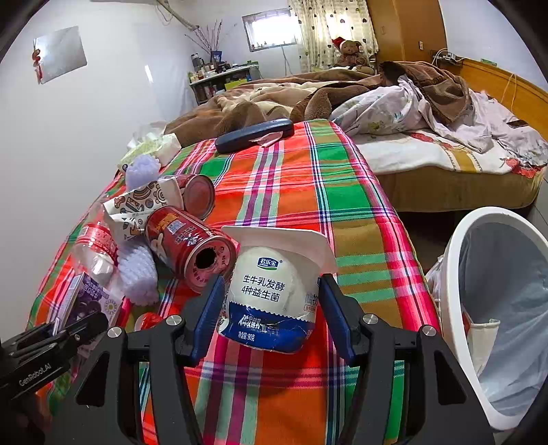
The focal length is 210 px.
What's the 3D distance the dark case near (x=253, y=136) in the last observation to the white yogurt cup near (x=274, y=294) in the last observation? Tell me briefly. Estimated: 31.5 centimetres.
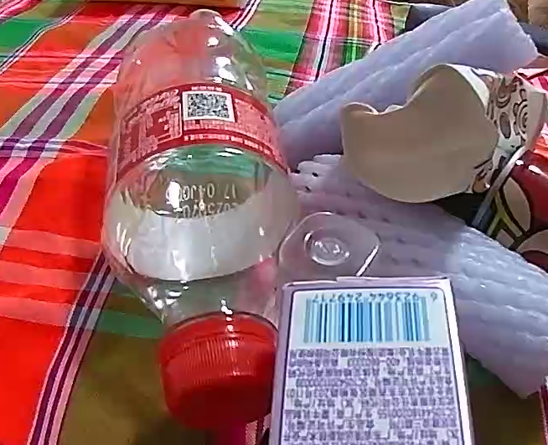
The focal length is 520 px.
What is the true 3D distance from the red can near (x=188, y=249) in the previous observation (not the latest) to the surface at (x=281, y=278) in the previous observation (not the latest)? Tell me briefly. Around 7.1 centimetres.
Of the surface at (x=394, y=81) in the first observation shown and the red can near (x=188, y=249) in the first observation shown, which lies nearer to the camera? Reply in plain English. Going with the red can near (x=188, y=249) in the first observation shown.
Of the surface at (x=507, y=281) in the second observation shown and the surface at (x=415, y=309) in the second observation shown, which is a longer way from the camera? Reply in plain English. The surface at (x=507, y=281) in the second observation shown, I'd say.
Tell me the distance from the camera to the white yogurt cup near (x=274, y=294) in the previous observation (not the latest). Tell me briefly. 9.3 centimetres or so.
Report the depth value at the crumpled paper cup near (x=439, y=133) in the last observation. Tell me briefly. The depth is 14.4 centimetres.
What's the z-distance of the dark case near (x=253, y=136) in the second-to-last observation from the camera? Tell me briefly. The depth is 34.3 centimetres.
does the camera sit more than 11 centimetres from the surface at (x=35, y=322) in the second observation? yes
